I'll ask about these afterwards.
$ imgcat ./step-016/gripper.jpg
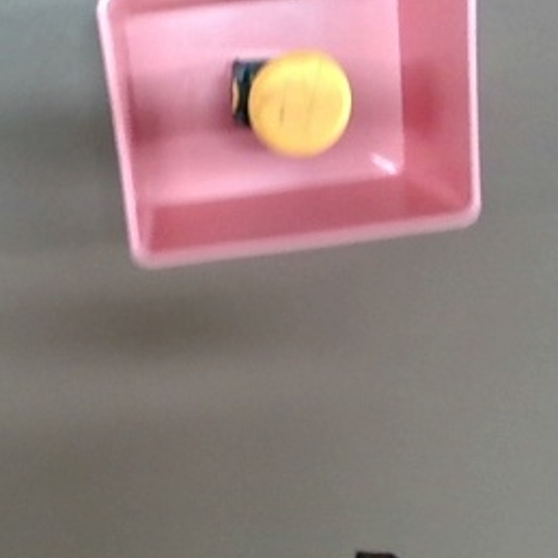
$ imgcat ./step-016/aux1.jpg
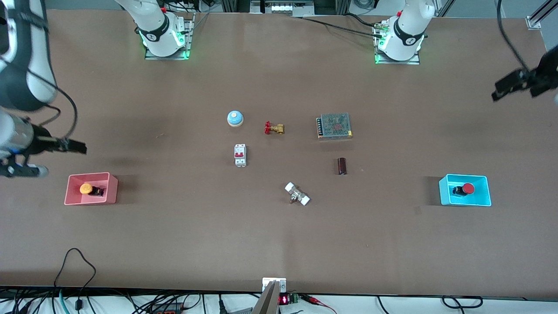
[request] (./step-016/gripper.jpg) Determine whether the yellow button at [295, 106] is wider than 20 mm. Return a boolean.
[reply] true
